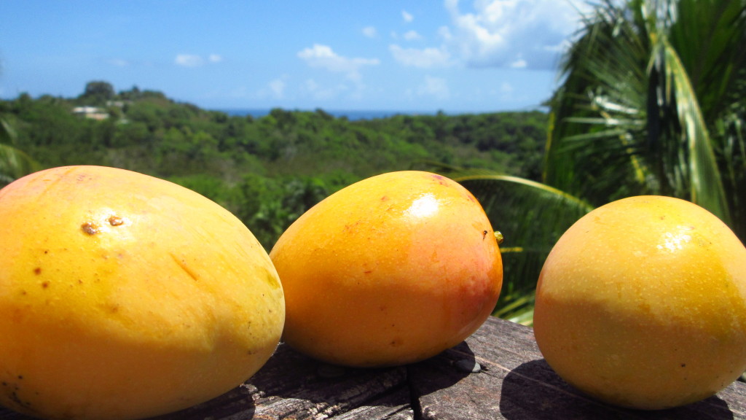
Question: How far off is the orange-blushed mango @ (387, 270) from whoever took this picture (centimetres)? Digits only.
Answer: 35.9

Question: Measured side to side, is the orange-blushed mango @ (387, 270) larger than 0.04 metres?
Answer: yep

